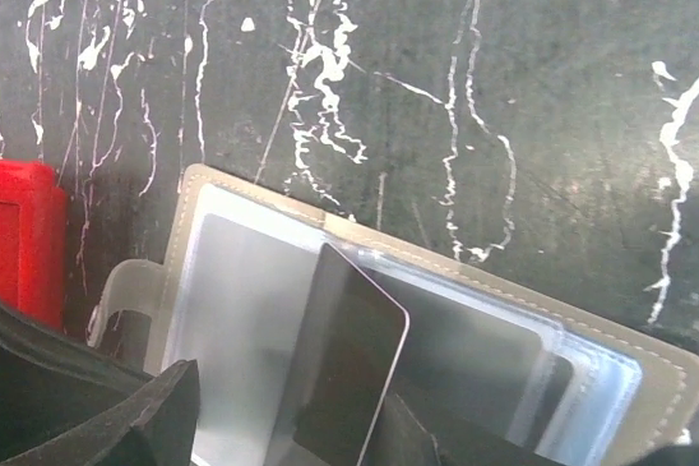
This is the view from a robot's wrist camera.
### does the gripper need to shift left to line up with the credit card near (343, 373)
no

